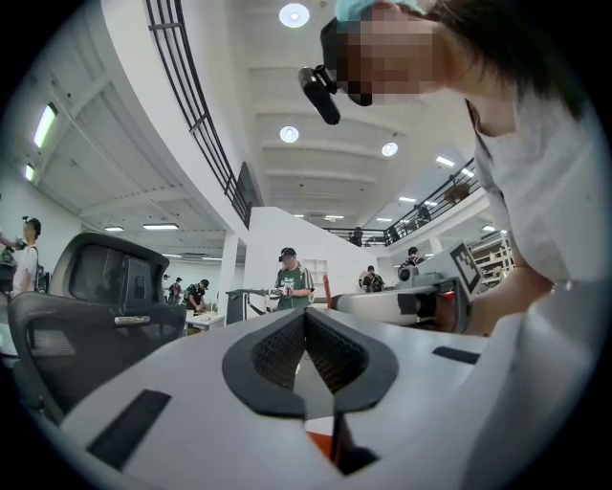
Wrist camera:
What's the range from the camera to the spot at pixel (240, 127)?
around 287.3 cm

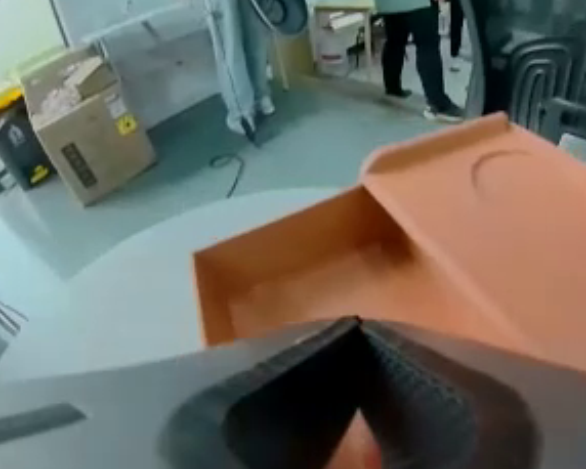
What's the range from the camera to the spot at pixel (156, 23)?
around 191.0 cm

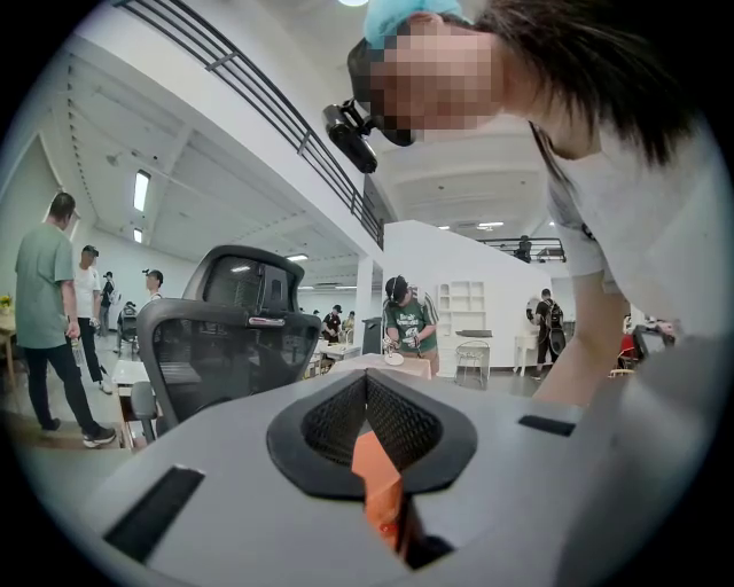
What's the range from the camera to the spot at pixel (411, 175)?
around 424.2 cm

